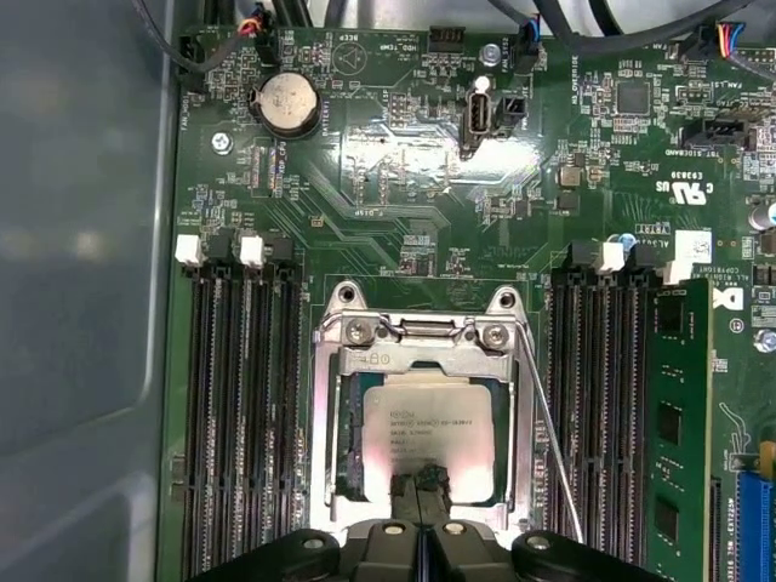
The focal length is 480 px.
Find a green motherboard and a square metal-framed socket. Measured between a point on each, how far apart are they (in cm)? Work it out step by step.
Green motherboard: at (394, 200), depth ≈ 17.0 cm
Square metal-framed socket: at (416, 388), depth ≈ 15.6 cm
Difference in the image plane ≈ 6.4 cm
Depth difference = 17.0 − 15.6 = 1.4 cm
Total distance = √(difference in the image plane² + depth difference²) = √(6.4² + 1.4²) = 6.6 cm
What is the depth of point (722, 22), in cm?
15.5
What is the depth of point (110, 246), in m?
0.137
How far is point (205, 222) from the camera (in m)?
0.170
